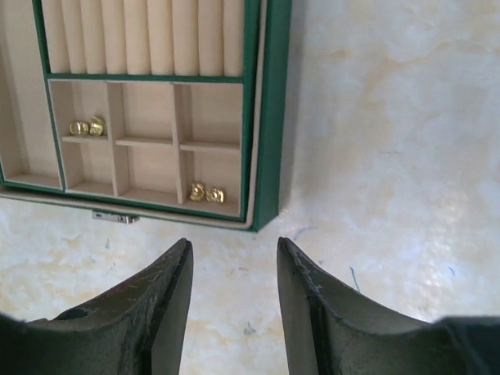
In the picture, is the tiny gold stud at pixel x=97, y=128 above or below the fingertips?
Above
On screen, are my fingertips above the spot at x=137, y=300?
Yes
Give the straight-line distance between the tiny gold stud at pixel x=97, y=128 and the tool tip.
Around 16.6 cm
